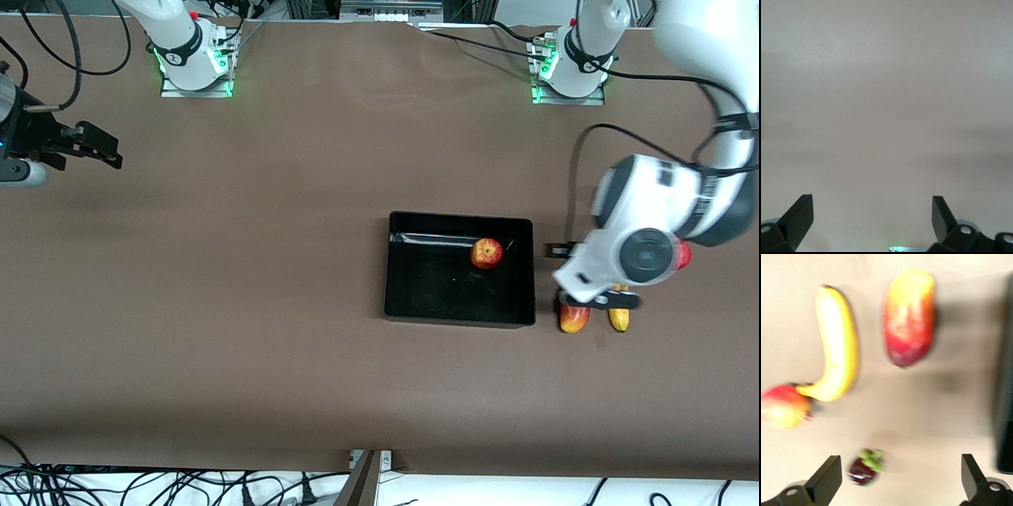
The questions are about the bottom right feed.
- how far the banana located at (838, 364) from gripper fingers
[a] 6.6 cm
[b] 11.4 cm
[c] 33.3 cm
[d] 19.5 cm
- [d]
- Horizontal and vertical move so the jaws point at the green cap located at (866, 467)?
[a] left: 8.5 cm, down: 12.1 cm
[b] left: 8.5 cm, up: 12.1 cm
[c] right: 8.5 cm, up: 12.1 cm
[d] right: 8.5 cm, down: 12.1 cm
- [a]
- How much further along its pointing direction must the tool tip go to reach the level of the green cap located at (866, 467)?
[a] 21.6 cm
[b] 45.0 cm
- [a]
